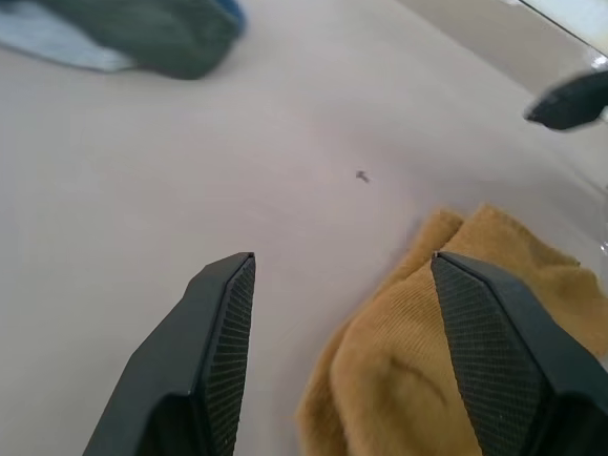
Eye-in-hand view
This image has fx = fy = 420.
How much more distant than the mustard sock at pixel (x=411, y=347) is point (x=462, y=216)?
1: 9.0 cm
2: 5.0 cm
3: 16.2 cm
1

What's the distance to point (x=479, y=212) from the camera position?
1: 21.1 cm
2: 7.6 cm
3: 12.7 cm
1

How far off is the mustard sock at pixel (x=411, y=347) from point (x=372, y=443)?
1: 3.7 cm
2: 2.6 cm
1

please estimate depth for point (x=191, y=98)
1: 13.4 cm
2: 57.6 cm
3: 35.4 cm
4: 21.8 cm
4

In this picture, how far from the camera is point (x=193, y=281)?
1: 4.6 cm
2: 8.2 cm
2

